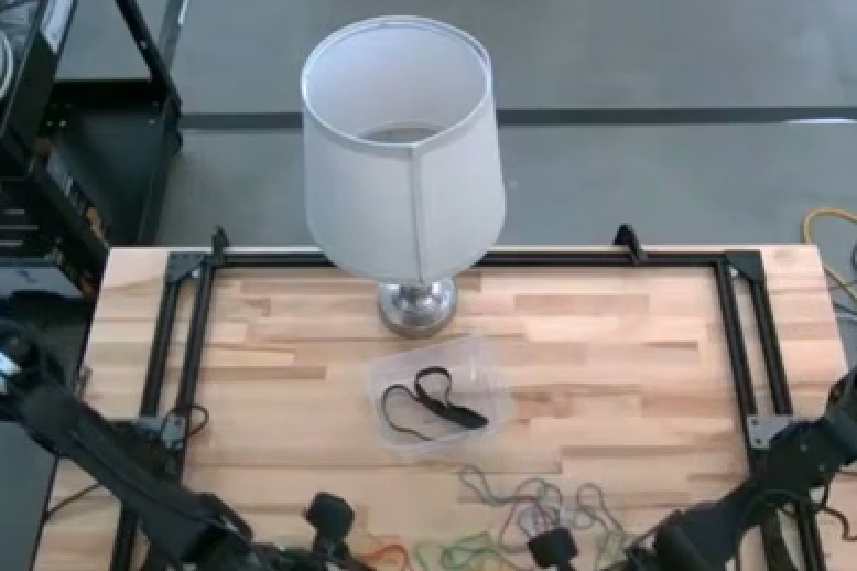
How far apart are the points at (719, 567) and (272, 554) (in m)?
0.473
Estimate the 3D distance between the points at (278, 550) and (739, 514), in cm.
49.4
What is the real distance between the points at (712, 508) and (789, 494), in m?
0.072
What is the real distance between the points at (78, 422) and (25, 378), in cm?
8.7
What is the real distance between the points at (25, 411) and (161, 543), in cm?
18.2
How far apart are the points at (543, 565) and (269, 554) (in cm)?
31.4
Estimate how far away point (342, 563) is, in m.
0.819
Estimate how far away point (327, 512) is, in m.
0.820
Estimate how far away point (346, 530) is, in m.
0.814
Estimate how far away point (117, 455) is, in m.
0.692
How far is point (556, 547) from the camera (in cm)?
82.8
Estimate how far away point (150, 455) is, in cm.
91.5
